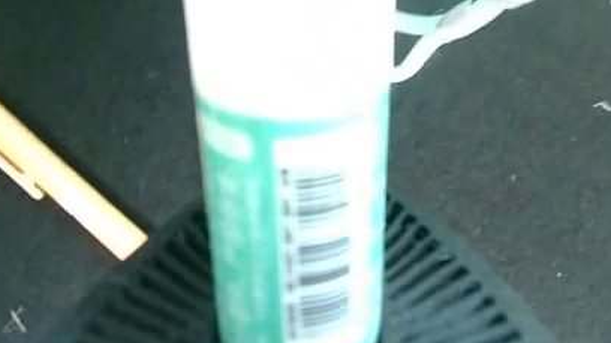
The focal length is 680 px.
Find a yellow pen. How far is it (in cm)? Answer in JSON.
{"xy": [27, 161], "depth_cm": 24.0}
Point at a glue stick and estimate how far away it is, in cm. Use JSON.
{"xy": [288, 95], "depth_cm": 7.4}
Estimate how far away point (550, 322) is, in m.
0.294
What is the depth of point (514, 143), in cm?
30.2
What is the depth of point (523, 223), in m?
0.297
